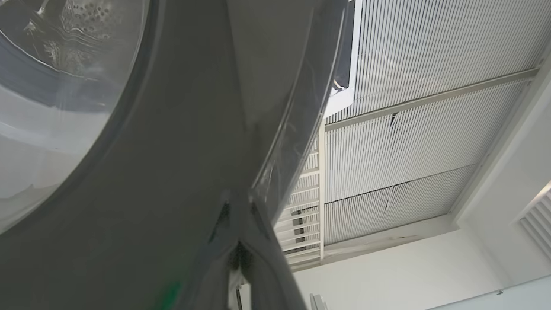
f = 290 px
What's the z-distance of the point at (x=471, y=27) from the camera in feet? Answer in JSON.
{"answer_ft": 6.2}
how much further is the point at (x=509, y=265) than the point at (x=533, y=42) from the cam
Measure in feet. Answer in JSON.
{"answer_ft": 1.8}
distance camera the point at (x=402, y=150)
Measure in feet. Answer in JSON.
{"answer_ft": 8.2}
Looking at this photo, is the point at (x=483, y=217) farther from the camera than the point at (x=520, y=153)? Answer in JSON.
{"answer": true}
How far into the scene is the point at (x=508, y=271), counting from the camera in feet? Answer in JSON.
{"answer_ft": 8.5}
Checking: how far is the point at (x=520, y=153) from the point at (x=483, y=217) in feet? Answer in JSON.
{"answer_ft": 2.4}
